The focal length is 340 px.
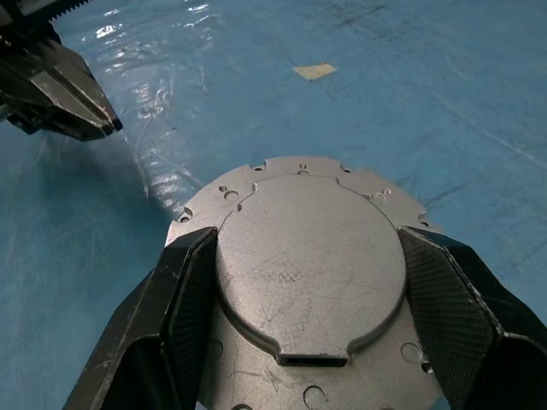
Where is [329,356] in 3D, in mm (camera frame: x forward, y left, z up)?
(74, -13, -33)

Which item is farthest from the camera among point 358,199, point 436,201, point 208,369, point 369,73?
point 369,73

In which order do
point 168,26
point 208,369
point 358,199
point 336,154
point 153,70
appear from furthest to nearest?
1. point 168,26
2. point 153,70
3. point 336,154
4. point 358,199
5. point 208,369

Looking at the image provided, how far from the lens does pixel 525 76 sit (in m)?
0.224

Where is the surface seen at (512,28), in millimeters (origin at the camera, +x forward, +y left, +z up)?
(267, -194, 142)

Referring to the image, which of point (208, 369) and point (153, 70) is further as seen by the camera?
point (153, 70)

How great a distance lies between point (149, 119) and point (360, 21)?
21.5cm

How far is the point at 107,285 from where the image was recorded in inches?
6.37

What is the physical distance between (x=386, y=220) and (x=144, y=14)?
1.387ft

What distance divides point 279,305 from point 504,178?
152 mm

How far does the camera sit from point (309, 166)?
0.398ft

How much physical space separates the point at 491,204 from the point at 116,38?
1.258ft

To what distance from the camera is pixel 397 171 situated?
184 mm

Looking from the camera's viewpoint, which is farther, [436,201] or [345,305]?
[436,201]

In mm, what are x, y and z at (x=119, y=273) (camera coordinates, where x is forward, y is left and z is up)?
(165, 74, -33)

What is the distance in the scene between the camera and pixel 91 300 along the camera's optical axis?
0.158 meters

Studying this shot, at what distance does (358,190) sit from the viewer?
0.374ft

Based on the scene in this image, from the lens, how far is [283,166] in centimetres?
12.2

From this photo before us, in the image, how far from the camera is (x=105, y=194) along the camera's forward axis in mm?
204

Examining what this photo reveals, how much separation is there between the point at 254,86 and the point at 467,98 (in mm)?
150

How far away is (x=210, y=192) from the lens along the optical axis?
114 millimetres

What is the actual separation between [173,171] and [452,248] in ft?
0.563

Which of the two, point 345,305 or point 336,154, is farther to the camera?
point 336,154
